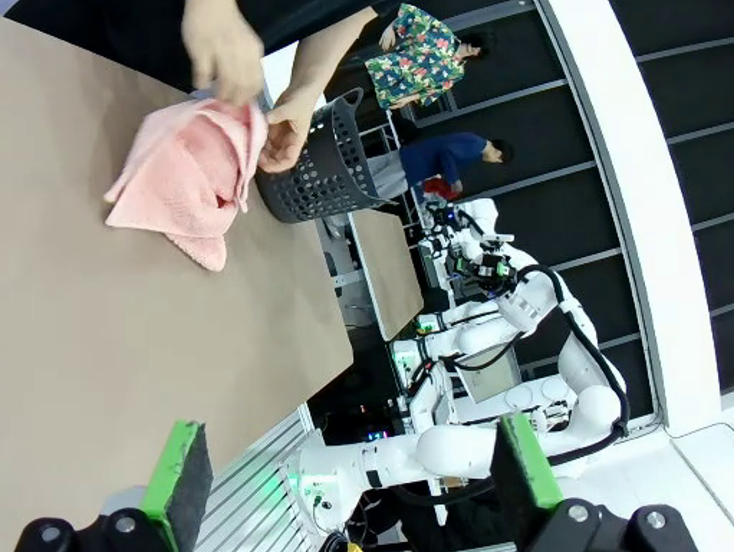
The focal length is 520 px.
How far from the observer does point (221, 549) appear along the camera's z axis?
2.604ft

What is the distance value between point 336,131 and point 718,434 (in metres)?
4.532

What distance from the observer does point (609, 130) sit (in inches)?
166.75

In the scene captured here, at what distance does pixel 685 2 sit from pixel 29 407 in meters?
5.569

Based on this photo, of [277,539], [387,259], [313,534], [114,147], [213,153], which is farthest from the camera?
[387,259]

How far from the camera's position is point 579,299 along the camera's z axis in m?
4.773

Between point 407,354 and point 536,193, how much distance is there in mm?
3086

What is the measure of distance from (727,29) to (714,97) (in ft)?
2.498

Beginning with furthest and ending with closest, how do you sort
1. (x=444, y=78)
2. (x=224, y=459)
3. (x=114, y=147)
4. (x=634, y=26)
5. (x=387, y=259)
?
(x=634, y=26) > (x=444, y=78) > (x=387, y=259) > (x=224, y=459) > (x=114, y=147)

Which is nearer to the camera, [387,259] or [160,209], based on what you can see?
[160,209]

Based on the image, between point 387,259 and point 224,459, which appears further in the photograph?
point 387,259

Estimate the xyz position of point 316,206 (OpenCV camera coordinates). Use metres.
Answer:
(-0.102, -0.142, 1.056)

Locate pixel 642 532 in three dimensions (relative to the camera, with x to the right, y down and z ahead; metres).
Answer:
(0.064, 0.059, 0.099)

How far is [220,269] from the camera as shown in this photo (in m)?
0.787

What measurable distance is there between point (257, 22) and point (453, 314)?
2512mm

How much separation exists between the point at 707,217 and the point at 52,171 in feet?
16.484

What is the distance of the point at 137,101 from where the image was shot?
0.687 meters

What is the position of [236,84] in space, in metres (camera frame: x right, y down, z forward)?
(-0.157, -0.233, 0.591)

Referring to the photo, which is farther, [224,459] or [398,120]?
[398,120]

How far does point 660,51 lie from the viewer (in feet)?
13.160

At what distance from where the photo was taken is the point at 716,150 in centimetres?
399.0

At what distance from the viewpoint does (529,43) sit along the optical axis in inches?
179.63

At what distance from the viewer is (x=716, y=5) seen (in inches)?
148.61
